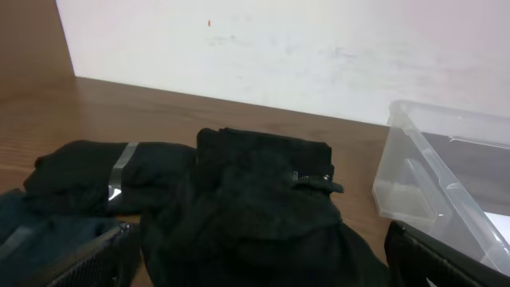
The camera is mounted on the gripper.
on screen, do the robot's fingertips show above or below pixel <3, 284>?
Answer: Above.
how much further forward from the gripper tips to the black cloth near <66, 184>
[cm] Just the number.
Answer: 14.9
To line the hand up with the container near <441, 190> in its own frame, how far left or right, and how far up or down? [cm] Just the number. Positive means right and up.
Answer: [+15.3, -5.5]
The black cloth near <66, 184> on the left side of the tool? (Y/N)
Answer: Y.
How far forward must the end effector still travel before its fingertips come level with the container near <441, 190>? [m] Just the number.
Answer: 0.103
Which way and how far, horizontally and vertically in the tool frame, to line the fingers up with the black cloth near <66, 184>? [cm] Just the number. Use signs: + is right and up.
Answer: [-19.7, -8.2]
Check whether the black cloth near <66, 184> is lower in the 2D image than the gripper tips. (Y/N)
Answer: N.
